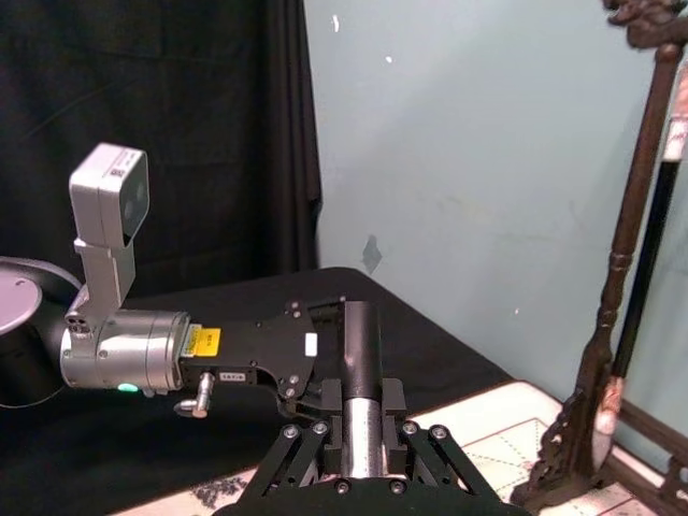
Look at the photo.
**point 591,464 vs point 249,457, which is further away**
Point 249,457

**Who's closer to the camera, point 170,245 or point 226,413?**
Point 226,413

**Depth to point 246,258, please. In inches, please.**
37.9 inches

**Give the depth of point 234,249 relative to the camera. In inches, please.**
37.0 inches

